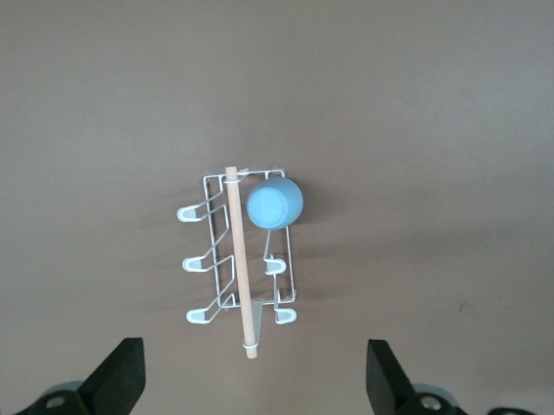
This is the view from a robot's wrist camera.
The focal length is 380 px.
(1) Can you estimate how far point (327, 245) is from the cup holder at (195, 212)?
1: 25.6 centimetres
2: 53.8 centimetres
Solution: 1
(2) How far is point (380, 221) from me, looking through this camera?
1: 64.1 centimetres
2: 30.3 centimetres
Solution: 1
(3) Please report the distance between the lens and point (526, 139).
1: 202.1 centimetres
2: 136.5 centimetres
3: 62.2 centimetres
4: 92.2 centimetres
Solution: 3
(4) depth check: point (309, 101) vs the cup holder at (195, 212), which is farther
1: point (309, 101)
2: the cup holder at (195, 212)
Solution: 1
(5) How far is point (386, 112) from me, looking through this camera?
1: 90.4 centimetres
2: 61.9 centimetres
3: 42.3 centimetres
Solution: 2
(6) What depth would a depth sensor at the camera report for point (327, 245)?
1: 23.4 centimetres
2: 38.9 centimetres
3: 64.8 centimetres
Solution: 3
